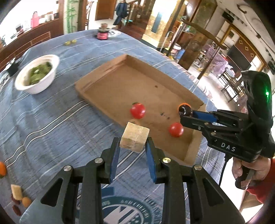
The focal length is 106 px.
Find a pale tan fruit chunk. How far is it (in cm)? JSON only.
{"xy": [134, 138], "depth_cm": 11.1}
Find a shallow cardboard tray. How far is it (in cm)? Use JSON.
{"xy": [101, 70], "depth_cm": 26.1}
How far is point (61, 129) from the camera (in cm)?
18.2
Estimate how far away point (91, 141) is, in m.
0.187
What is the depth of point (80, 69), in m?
0.281
